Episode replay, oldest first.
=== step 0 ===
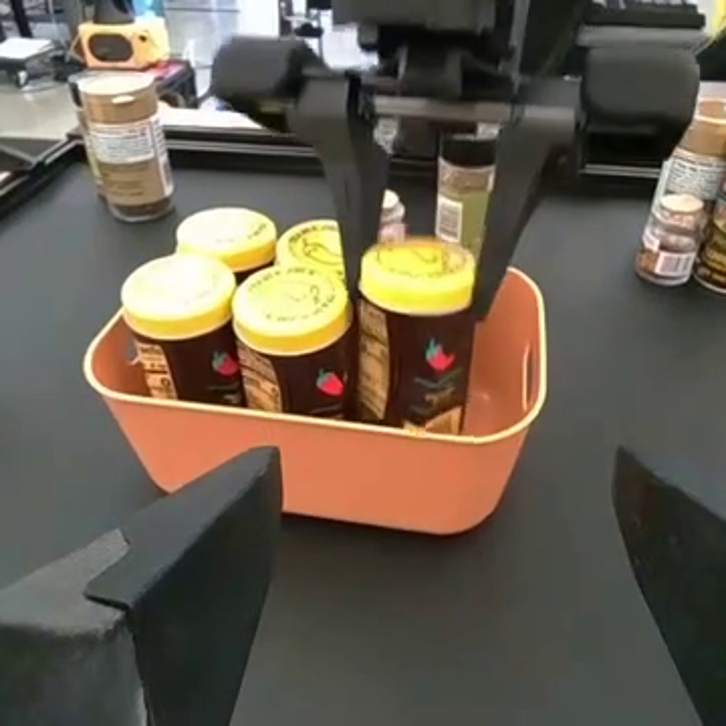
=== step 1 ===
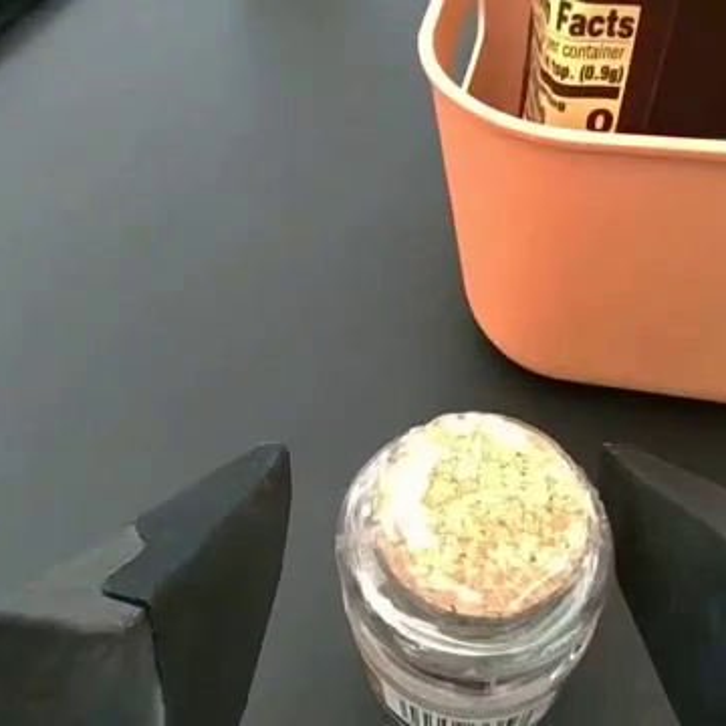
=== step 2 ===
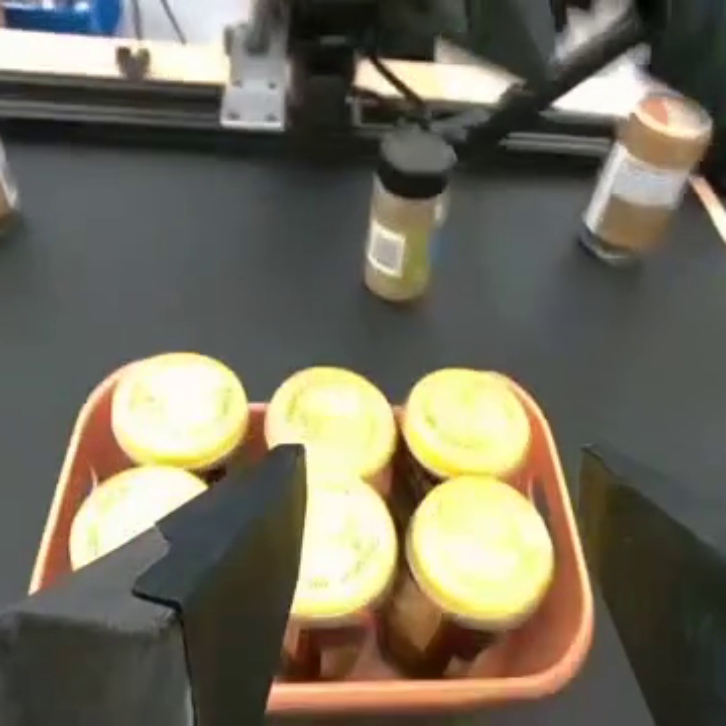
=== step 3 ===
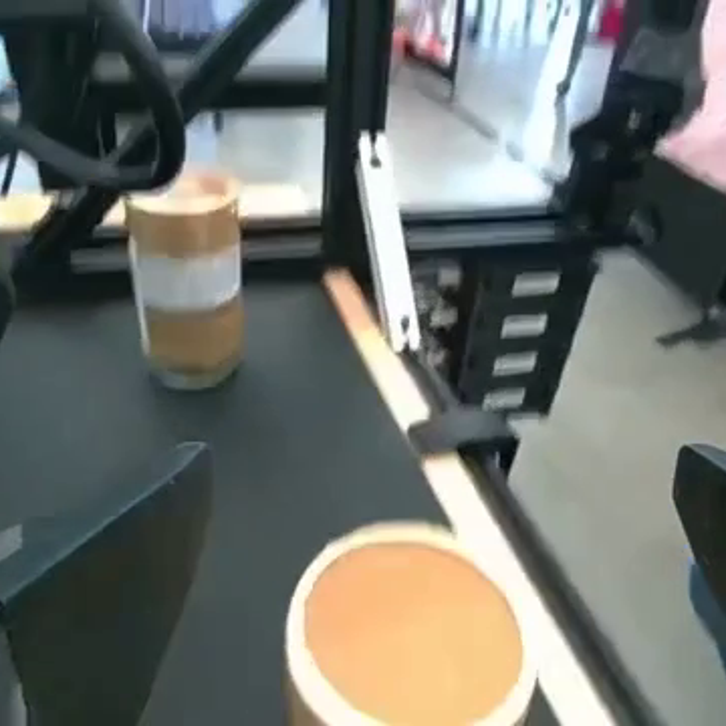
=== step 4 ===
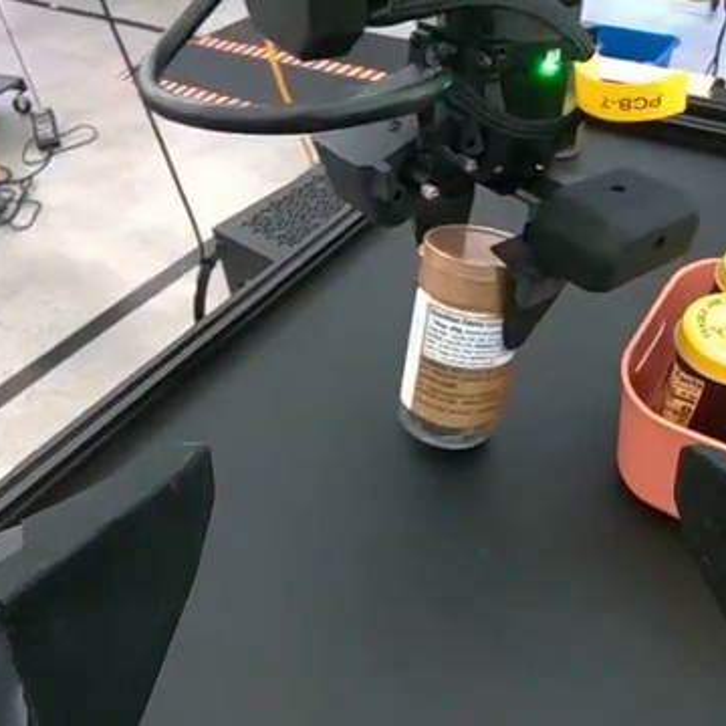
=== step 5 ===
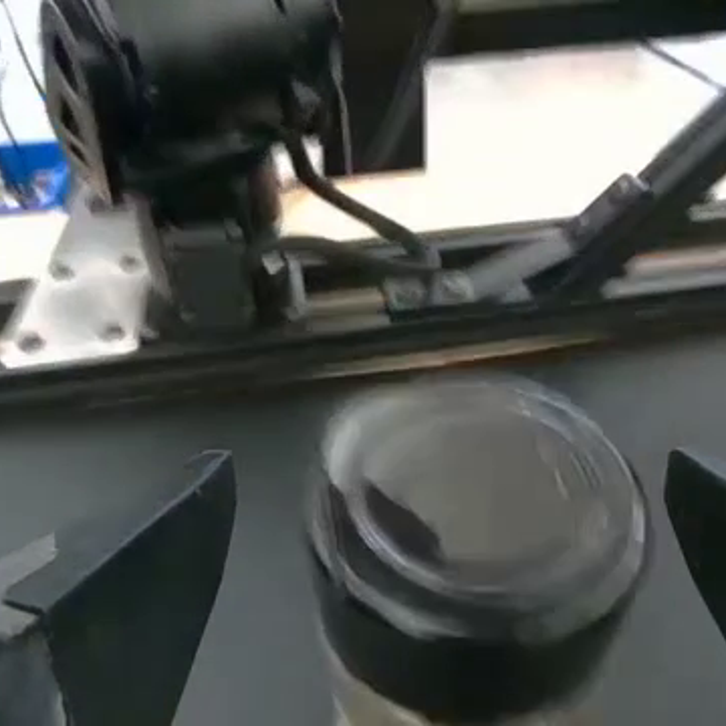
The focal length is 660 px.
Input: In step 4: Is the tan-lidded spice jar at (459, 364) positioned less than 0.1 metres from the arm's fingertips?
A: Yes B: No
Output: B
